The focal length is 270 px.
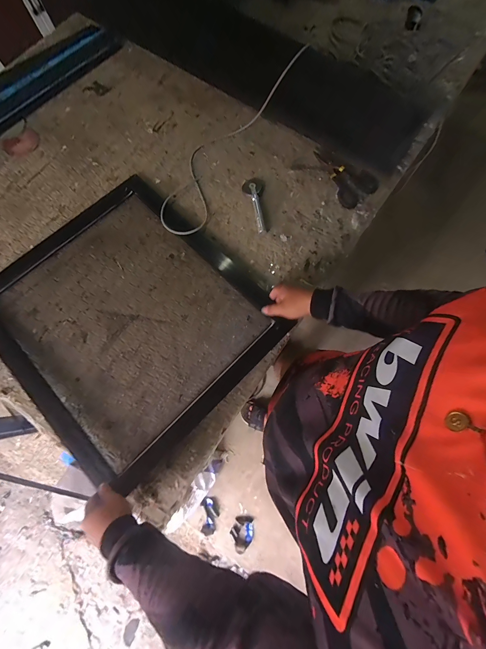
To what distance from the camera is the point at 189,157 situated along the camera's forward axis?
758 mm

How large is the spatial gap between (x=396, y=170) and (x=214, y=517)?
1.517m

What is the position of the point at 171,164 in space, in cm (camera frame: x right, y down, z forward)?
(-19.9, -44.6, 75.2)

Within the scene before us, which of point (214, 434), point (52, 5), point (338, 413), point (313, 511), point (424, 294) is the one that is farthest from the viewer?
point (52, 5)

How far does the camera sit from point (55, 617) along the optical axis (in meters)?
1.293

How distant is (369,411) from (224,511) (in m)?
1.286

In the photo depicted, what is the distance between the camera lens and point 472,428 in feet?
0.614

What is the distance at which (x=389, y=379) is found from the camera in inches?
10.37

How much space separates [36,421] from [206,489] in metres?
0.845

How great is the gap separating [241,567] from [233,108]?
1763mm

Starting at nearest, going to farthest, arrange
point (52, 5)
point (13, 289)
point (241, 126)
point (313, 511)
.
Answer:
point (313, 511)
point (13, 289)
point (241, 126)
point (52, 5)

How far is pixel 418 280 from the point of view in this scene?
1.660 m

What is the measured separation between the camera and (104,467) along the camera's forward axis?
554 mm

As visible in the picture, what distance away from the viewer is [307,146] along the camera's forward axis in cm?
75.2

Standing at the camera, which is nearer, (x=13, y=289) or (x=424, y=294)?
(x=424, y=294)

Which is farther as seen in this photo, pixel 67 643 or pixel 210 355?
pixel 67 643

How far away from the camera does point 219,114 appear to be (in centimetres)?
77.5

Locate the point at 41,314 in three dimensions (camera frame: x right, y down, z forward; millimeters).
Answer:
(-486, -25, 648)

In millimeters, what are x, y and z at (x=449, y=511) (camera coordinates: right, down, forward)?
(129, 117, 169)

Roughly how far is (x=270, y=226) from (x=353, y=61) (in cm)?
57.2

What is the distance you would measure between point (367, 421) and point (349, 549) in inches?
4.16

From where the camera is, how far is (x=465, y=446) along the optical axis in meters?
0.185

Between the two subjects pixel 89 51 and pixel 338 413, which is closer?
pixel 338 413
